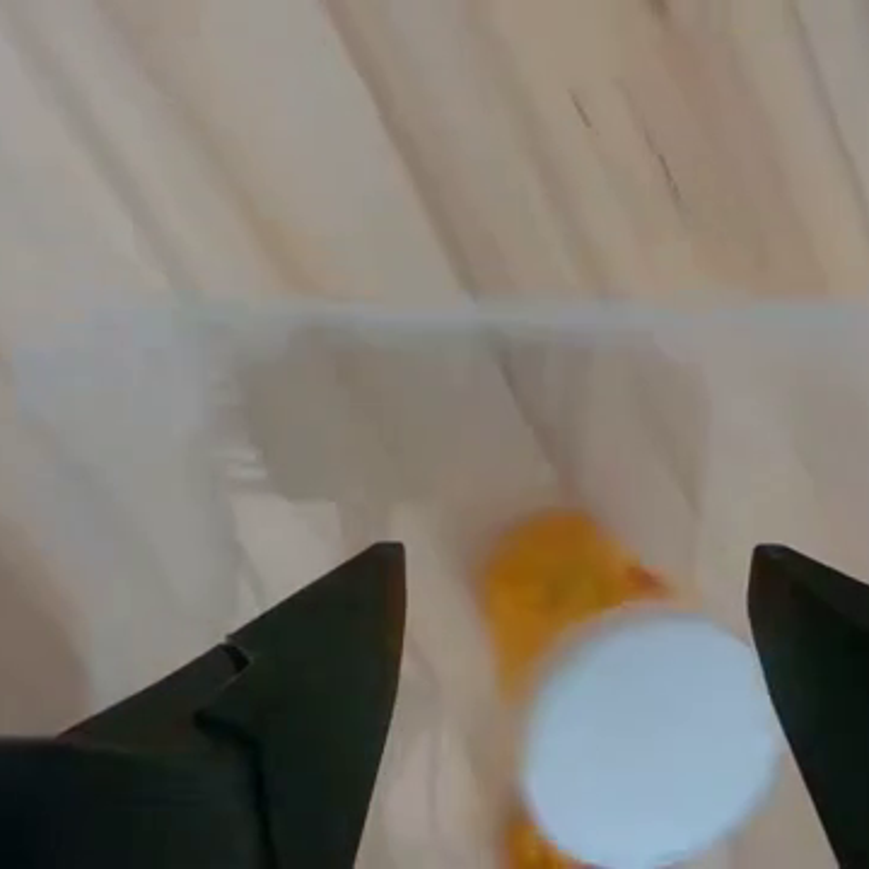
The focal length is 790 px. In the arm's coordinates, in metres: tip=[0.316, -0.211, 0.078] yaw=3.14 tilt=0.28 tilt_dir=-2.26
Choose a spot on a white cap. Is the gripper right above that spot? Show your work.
White cap: at (650, 735)
Where the gripper would land: (494, 468)
Gap right in the image: about 0.018 m
Gap up in the image: about -0.038 m
Image right, in the arm's axes = (cos(yaw), sin(yaw)) = (cos(3.14), sin(3.14)) = (-1.000, 0.002)
Image up, in the arm's axes = (-sin(yaw), cos(yaw)) = (-0.002, -1.000)
Move = gap right * image right + gap up * image up = 0.018 * (-1.000, 0.002) + (-0.038) * (-0.002, -1.000) = (-0.018, 0.038) m
Goal = tip + move = (0.316, -0.211) + (-0.018, 0.038) = (0.298, -0.173) m
Distance to move = sqrt((-0.018)^2 + 0.038^2) = 0.042 m
Lined up (within 0.02 m)? 0.042 >= 0.02, so no
